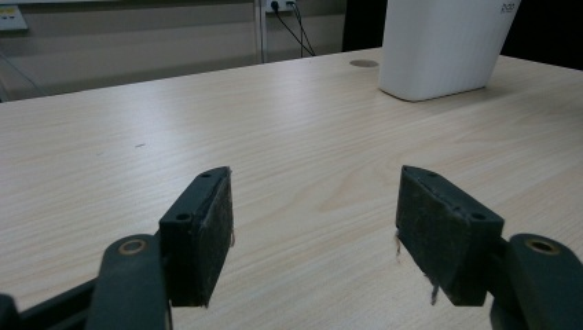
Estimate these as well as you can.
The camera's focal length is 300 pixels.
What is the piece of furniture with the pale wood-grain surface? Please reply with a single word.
Table
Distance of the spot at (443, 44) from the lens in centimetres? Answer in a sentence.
I'd estimate 31.1 cm.
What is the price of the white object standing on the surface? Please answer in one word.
Unknown
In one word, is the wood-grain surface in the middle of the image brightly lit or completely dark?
Bright
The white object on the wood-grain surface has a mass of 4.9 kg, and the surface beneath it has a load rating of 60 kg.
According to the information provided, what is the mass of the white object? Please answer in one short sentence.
The white object has a mass of 4.9 kg.
